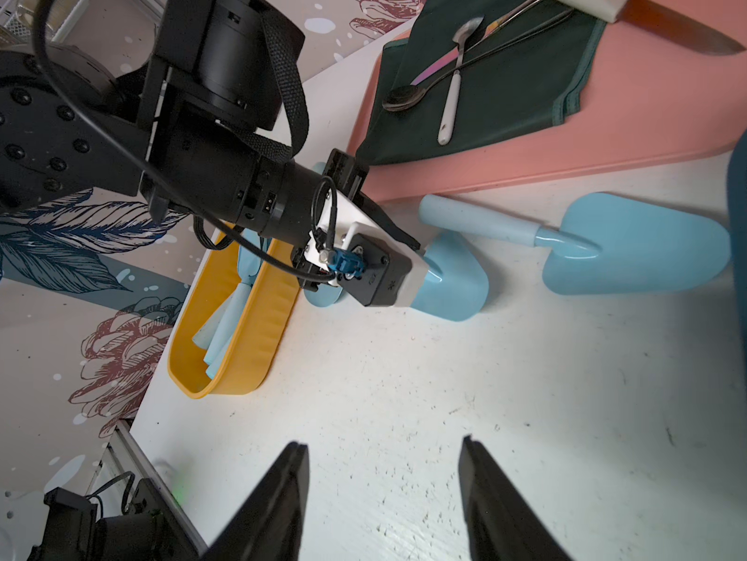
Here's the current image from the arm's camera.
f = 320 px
Q: Camera-to-yellow box near <243, 372> range?
A: 14.0 in
Q: Give me the side offset to the yellow box near <243, 372>, measured from the fingertips.
A: left by 6.2 in
Q: How far vertically does the pink tray near <670, 102> sit from the gripper's forward line, in the gripper's own frame?
A: up by 3.6 in
